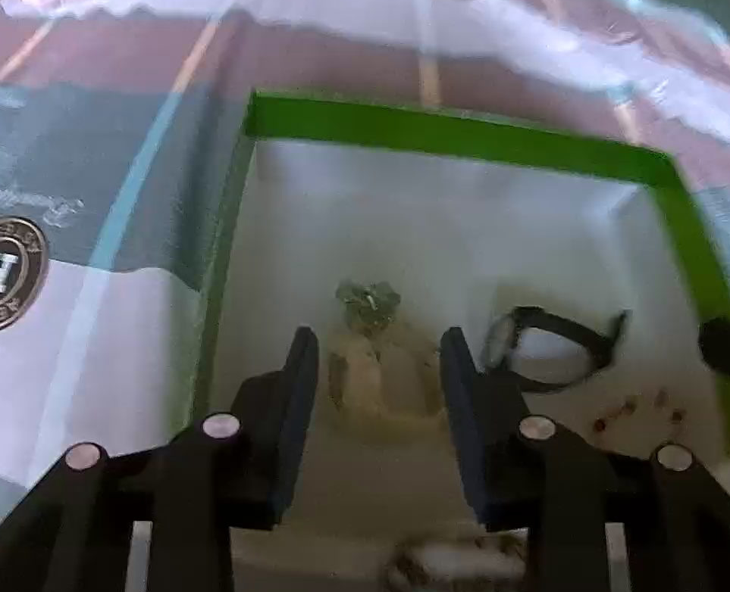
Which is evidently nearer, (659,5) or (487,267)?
(487,267)

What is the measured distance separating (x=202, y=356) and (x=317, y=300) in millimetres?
94

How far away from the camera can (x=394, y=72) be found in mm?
356

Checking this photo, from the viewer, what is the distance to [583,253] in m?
0.294

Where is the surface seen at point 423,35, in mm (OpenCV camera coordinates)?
(55, -245, 390)

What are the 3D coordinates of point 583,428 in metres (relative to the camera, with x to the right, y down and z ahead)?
(0.121, 0.078, 0.236)

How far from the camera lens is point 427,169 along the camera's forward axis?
27.1cm

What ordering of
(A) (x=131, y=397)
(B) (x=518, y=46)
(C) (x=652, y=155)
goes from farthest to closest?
(B) (x=518, y=46) > (C) (x=652, y=155) > (A) (x=131, y=397)

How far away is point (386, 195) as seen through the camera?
28.9cm

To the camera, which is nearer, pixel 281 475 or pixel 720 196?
pixel 281 475

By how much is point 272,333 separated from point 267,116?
0.377 feet

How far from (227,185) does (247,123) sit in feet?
0.143

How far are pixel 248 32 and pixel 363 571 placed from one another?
409 mm

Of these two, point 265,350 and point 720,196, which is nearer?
point 265,350

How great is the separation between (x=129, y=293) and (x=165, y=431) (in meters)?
0.079

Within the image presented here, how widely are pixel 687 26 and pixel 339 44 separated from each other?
25.84 inches

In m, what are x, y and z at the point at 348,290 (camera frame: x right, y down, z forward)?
(-0.009, -0.003, 0.253)

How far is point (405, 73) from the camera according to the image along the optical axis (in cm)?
35.9

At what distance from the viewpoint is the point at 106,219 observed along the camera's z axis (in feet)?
0.826

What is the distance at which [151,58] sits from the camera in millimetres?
323

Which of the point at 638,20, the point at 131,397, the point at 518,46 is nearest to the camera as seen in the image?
the point at 131,397

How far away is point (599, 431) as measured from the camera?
23.6cm

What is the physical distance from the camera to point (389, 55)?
1.203 ft
